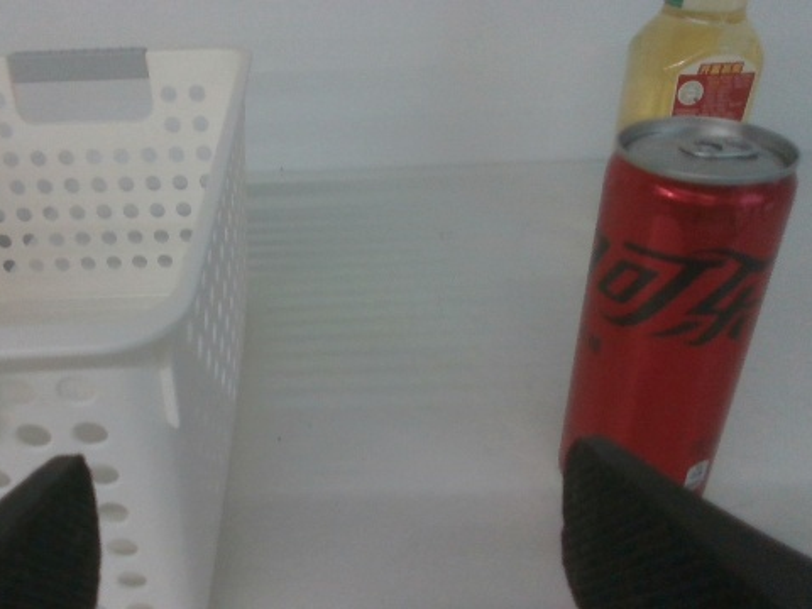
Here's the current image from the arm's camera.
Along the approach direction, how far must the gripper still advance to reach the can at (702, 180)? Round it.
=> Around 12 cm
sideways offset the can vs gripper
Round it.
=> 11 cm to the right
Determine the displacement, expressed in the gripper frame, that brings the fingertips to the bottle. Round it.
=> 20 cm to the right, 4 cm up and 33 cm forward
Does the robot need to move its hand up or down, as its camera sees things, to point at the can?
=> Up
